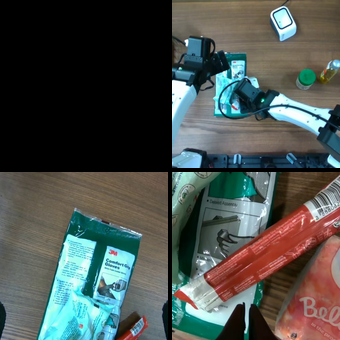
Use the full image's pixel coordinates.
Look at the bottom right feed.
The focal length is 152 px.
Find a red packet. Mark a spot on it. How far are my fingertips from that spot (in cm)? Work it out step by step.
Where the fingertips would meet: pixel (246, 311), depth ≈ 9.5 cm
Red packet: pixel (286, 242), depth ≈ 9.8 cm
Ahead = object depth − fingertip depth = 9.8 − 9.5 = 0.3 cm
Right of the fingertips ≈ 2.6 cm
Down from the fingertips ≈ -4.4 cm
Total distance = √(ahead² + right² + down²) = √(0.3² + 2.6² + (-4.4)²) = 5.1 cm
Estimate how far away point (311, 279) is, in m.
0.089
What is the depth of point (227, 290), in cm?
11.0
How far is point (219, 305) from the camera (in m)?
0.128
